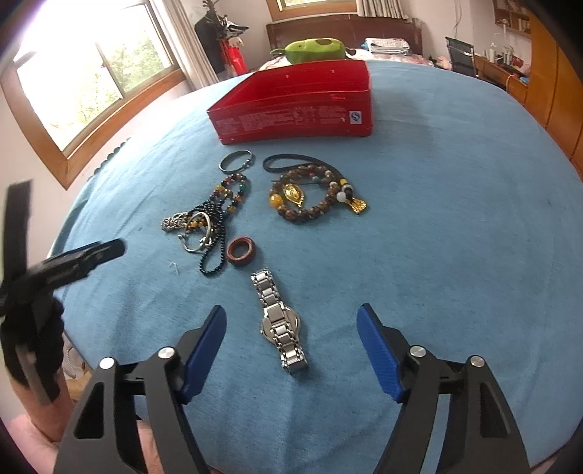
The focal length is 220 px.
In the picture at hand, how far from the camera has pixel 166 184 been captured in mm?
318

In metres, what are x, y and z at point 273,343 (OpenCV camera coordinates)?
(-0.014, 0.072, 0.160)

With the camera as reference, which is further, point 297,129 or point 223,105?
point 223,105

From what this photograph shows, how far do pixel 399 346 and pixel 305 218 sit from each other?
0.155m

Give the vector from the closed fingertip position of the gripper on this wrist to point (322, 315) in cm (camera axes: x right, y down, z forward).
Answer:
(2.3, 1.4, 3.6)

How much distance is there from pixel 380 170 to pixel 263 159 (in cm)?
15.2

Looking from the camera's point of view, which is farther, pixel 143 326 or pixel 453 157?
pixel 453 157

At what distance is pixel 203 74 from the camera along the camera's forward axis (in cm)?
150.5

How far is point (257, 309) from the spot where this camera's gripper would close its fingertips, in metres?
0.060

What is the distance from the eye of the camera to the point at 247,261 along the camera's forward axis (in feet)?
0.656

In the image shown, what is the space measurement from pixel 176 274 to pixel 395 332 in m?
0.214

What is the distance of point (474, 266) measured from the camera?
149 mm

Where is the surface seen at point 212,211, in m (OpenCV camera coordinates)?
(-0.088, -0.042, 0.236)

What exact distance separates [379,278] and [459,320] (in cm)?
7.8

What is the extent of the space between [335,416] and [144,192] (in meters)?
0.422

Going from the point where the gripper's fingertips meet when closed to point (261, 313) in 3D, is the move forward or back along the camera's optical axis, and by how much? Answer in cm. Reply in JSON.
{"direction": "forward", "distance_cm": 4.8}

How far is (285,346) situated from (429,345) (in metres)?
0.109

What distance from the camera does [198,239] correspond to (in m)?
0.237

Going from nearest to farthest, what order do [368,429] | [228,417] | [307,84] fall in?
[368,429] → [228,417] → [307,84]

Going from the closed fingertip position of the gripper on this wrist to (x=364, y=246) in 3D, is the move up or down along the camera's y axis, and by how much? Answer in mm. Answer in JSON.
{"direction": "up", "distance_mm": 39}

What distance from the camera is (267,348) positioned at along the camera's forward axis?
0.530 ft

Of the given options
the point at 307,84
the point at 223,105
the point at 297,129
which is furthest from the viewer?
the point at 307,84

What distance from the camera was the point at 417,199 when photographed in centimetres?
19.7

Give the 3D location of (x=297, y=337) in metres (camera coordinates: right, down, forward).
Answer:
(0.005, 0.067, 0.160)

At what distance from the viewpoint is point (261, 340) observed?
0.543 feet

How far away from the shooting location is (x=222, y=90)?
59.5cm
